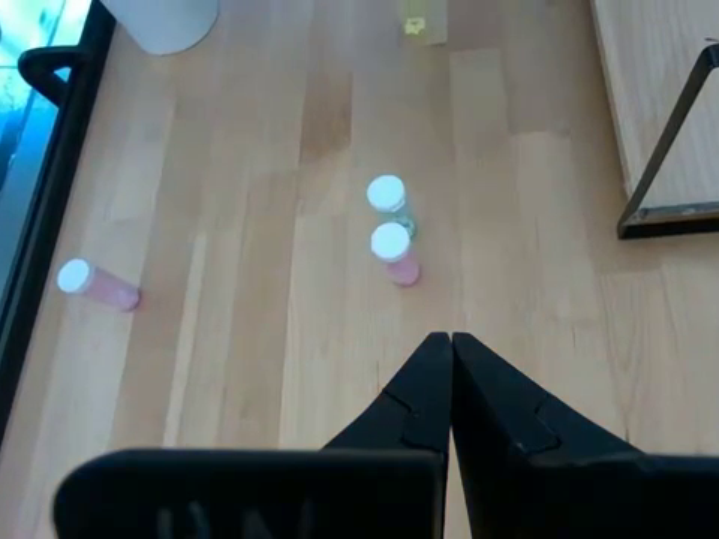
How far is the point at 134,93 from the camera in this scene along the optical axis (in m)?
0.54

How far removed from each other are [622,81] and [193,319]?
0.38m

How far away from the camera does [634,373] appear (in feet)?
1.01

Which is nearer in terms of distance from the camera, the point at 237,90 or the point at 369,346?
the point at 369,346

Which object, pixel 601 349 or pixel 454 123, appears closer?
pixel 601 349

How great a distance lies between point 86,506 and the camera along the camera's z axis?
37mm

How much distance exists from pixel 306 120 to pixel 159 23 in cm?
19.6

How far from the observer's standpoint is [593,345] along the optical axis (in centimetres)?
32.0

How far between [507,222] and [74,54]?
490 mm

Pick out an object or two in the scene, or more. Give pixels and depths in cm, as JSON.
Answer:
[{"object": "pink bottle", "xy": [95, 285], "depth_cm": 39.1}]

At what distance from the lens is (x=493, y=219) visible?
375mm

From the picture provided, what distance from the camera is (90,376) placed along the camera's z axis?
42.0 centimetres

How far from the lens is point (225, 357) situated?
0.39m

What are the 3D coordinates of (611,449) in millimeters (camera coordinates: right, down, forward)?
(31, 22, 56)

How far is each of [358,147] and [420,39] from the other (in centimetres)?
13.0

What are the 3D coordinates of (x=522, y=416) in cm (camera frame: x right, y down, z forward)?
(2.3, 2.1, 6.6)

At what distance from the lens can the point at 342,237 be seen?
16.00 inches

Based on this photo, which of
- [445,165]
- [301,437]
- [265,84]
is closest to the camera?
[301,437]
